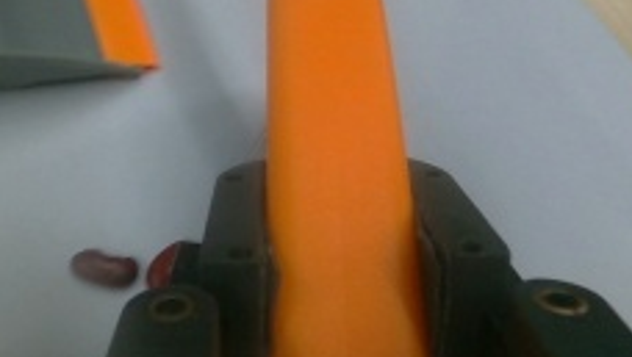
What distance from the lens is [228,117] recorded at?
0.582 ft

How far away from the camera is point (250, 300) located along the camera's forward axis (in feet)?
0.243

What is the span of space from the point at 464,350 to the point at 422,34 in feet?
0.506

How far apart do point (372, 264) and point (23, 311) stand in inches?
3.85

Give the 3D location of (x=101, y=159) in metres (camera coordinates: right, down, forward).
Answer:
(-0.059, -0.005, 0.162)

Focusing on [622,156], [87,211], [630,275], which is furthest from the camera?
[622,156]

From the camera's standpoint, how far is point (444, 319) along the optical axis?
76mm

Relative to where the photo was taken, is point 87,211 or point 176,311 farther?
point 87,211

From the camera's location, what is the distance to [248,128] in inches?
6.98

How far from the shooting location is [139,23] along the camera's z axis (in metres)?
0.186

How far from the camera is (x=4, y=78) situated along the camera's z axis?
0.158 meters

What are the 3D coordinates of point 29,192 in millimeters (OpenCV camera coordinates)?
(-75, 4, 152)

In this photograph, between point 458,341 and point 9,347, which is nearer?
point 458,341

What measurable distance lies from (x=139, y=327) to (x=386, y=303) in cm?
3.1

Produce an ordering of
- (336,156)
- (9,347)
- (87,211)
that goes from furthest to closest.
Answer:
(87,211) → (9,347) → (336,156)

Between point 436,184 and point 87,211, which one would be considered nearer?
point 436,184

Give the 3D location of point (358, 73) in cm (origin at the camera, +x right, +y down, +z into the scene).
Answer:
(0.6, -1.5, 8.4)

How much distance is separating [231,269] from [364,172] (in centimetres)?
2.3

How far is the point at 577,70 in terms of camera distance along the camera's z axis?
0.219 m

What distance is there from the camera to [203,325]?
66 millimetres

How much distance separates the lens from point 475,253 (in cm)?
7.6

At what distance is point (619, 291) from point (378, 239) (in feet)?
0.410

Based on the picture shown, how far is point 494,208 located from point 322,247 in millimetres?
114
